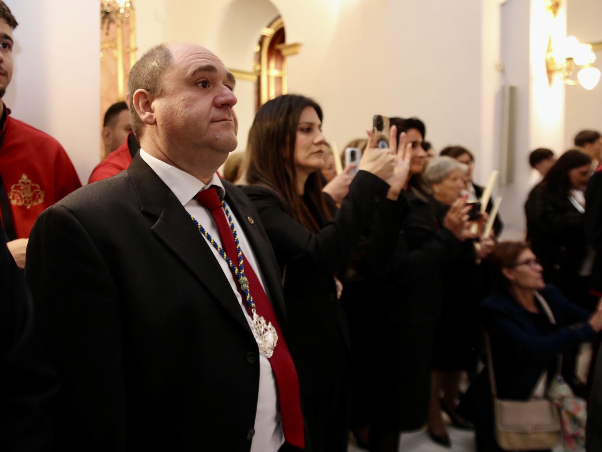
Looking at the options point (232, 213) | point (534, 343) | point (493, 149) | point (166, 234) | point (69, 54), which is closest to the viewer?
point (166, 234)

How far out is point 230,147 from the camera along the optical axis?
58.9 inches

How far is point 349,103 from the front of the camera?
24.2 feet

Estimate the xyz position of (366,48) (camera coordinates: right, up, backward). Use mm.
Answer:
(796, 2158, -7153)

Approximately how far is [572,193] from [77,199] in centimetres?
404

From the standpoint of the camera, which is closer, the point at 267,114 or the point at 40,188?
the point at 40,188

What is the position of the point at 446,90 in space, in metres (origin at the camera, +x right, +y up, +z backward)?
(1.51, 1.41, -6.15)

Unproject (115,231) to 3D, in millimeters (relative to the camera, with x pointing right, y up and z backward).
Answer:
(-412, -13, -1300)

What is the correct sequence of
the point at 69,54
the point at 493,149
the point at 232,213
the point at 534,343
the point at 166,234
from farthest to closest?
the point at 493,149 → the point at 534,343 → the point at 69,54 → the point at 232,213 → the point at 166,234

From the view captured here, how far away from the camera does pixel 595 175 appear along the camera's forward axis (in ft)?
12.7

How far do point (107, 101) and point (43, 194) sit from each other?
22.1ft

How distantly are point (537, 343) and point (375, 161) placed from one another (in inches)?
48.3

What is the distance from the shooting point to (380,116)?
2587 mm

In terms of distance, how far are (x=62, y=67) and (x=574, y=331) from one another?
2.50 meters

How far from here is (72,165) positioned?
2.11m

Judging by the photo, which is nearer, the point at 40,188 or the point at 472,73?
the point at 40,188

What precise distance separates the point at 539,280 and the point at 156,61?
221cm

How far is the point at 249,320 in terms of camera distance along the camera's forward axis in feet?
4.87

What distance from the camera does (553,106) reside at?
6.89m

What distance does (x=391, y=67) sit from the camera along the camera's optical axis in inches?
257

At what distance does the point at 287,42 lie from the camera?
7.91 meters

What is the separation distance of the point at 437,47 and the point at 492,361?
416 cm
